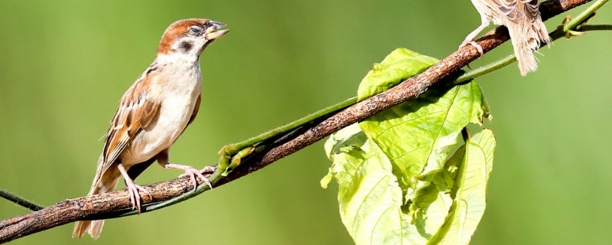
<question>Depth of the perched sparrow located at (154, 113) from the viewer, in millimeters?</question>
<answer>483 millimeters</answer>
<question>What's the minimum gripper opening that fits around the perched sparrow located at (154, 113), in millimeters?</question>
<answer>57 millimeters</answer>
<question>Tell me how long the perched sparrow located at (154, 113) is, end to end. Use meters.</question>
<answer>0.127 meters</answer>
